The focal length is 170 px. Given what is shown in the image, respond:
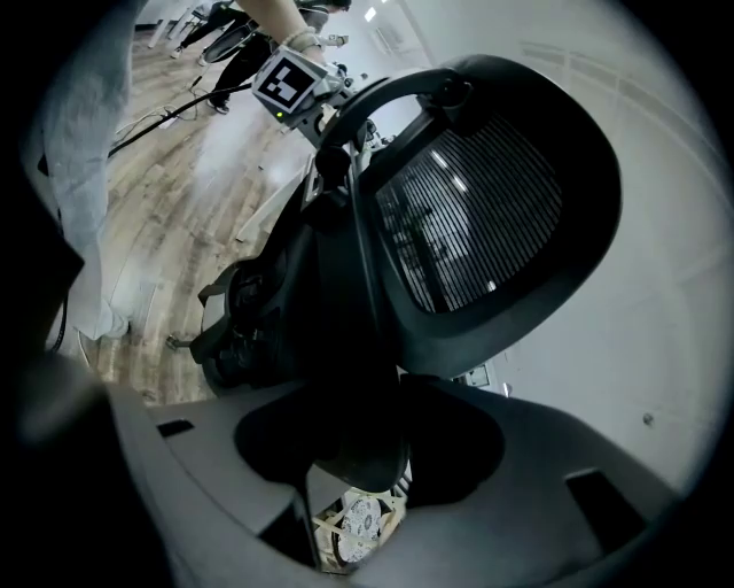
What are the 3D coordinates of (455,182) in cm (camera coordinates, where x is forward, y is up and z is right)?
(11.1, 8.3, 6.7)

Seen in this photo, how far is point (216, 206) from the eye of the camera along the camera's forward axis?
0.900 metres

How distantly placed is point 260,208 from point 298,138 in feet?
7.555

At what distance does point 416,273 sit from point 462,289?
32mm

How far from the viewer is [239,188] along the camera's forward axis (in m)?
1.087

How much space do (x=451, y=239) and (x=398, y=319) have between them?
0.066 meters

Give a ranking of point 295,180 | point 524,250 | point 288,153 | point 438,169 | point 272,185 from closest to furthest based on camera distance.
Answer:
point 524,250 → point 438,169 → point 295,180 → point 272,185 → point 288,153

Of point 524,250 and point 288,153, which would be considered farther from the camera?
point 288,153

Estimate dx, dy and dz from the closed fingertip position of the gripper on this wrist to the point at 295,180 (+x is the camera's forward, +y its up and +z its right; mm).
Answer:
(628, 597, -355)

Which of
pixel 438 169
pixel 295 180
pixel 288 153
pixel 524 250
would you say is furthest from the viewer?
pixel 288 153

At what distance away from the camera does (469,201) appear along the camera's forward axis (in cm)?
10.7

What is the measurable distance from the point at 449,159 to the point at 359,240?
102mm

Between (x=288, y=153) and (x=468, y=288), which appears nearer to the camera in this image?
(x=468, y=288)

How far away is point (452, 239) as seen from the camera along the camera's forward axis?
0.357 feet

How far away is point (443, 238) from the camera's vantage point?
11.1 centimetres

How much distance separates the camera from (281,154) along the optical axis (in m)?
1.649

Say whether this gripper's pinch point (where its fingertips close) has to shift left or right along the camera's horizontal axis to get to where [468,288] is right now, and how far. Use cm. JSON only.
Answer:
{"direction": "right", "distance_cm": 7.2}

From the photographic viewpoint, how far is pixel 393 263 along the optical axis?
0.392 ft

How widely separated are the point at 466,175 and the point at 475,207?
0.117ft

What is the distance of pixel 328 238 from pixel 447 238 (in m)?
0.087

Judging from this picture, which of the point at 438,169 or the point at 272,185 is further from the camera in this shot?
the point at 272,185

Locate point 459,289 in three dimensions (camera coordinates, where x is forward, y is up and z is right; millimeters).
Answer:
(105, 0, 59)

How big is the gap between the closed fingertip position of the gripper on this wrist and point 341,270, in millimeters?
69

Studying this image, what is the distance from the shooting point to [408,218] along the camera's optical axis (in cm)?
12.3

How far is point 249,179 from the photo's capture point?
1.189 m

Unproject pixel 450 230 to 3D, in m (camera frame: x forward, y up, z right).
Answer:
(0.110, 0.042, 0.057)
